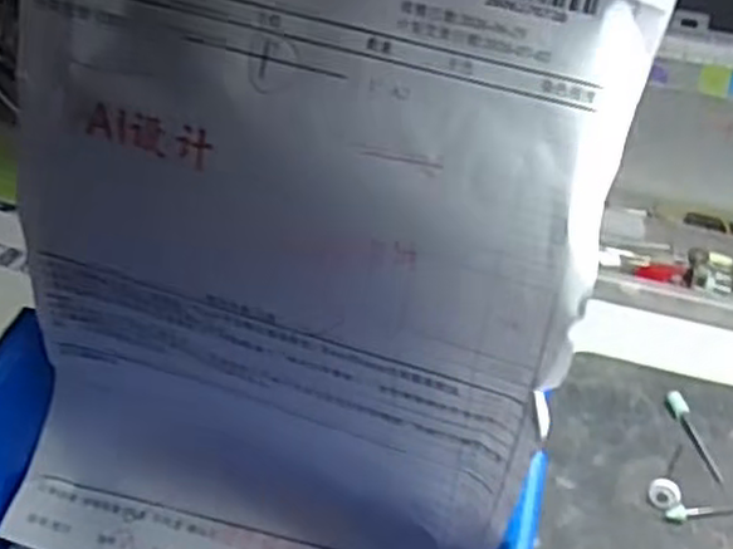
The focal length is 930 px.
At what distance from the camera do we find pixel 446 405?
23.1 centimetres

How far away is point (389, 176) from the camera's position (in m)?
0.209

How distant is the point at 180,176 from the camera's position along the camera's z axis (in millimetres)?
225

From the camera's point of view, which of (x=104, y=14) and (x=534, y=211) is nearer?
(x=534, y=211)

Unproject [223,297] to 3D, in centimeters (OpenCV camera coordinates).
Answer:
(-3.6, 0.6, 23.8)

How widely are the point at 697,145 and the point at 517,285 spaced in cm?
42.1

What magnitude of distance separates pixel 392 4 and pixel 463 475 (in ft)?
0.402

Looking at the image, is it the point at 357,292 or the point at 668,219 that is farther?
the point at 668,219

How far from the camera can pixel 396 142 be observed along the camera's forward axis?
0.208 m

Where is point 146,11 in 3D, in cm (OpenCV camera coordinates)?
(-5.1, -6.1, 21.9)

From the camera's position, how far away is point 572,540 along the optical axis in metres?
0.363

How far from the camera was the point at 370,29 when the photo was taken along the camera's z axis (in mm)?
207

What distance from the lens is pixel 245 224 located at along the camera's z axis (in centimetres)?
22.5

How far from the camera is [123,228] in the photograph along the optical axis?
0.239 m

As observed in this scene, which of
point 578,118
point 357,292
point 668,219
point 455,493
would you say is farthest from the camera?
point 668,219

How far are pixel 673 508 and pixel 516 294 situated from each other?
209 millimetres

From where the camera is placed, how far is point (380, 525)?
271mm

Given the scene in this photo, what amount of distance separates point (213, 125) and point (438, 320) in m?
0.070

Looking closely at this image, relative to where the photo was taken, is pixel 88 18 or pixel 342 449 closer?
pixel 88 18

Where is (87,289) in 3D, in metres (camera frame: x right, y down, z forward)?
(-0.076, 0.004, 0.258)

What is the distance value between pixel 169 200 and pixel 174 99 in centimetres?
2.5

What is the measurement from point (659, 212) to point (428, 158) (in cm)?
39.6

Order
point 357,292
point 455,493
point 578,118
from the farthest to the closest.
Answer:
point 455,493 → point 357,292 → point 578,118
